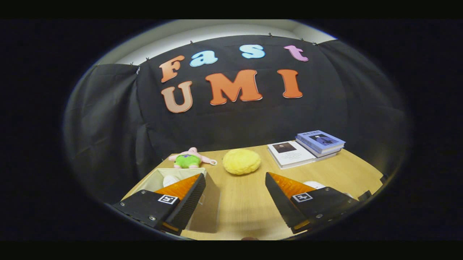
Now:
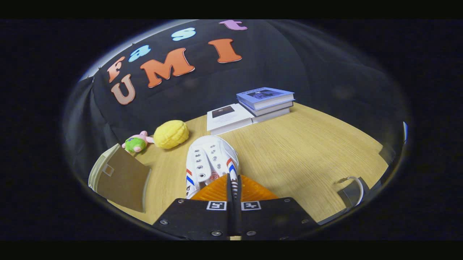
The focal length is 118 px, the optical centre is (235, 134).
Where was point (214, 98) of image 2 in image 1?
[270, 130]
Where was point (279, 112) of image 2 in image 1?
[330, 155]
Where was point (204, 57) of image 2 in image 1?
[272, 87]
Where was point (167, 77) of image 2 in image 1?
[233, 99]
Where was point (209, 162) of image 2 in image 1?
hidden
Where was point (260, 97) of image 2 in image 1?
[323, 143]
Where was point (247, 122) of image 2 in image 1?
[309, 161]
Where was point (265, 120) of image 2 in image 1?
[320, 160]
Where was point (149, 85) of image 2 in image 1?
[212, 102]
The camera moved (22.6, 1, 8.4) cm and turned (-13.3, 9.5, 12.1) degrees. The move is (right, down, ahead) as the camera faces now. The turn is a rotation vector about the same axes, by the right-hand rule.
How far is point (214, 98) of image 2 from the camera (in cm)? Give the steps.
Match in image 1: (270, 130)
Lens distortion: too large to triangulate
Estimated depth ≈ 74.7 cm
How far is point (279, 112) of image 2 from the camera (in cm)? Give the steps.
Match in image 1: (330, 155)
Lens distortion: too large to triangulate
Estimated depth ≈ 41.0 cm
